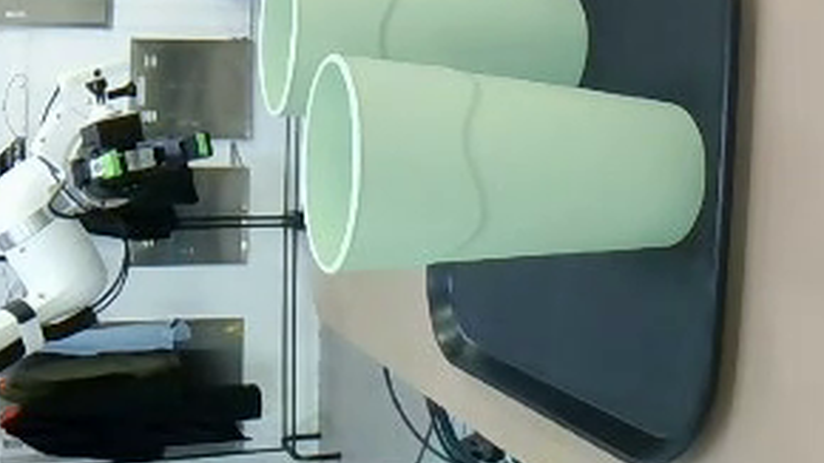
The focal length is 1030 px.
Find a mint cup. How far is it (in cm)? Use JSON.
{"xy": [331, 4], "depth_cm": 45.2}
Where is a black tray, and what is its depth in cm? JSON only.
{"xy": [603, 339], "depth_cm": 52.1}
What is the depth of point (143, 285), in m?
3.964
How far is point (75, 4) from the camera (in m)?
3.759
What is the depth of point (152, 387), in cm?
394.5
